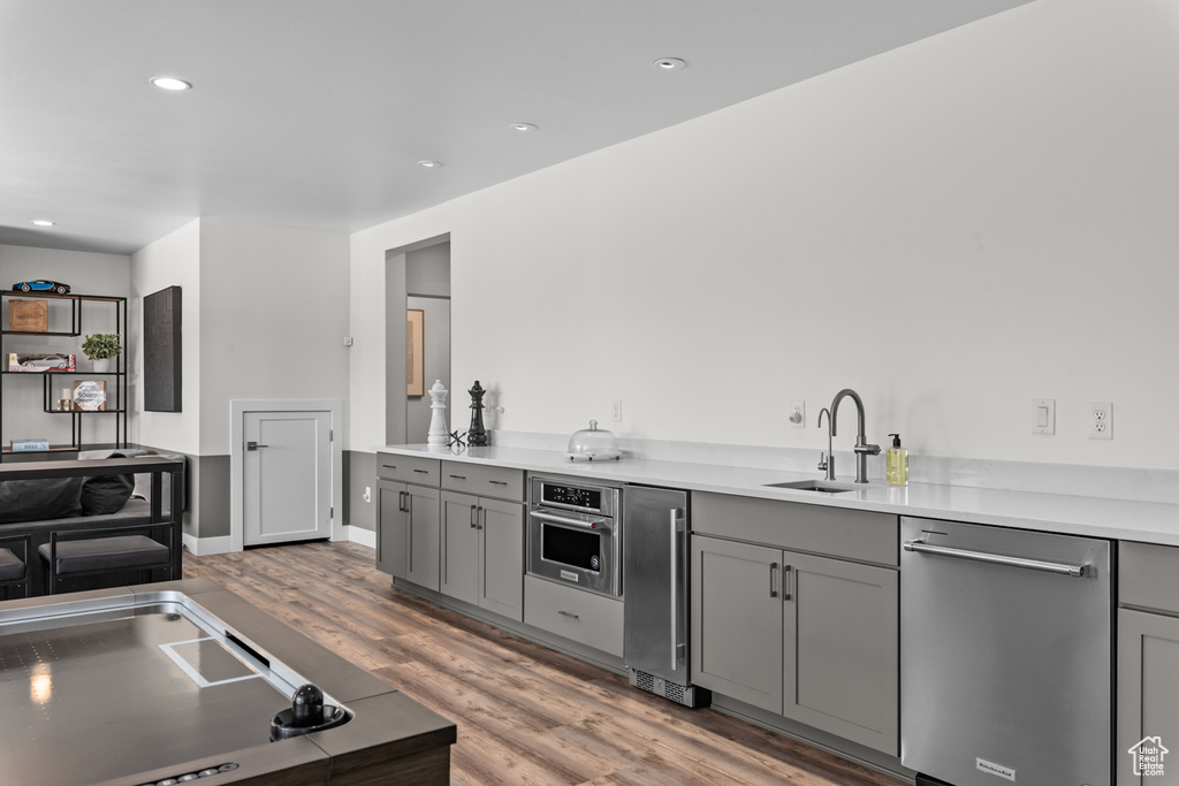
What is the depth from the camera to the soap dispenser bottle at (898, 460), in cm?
300.4
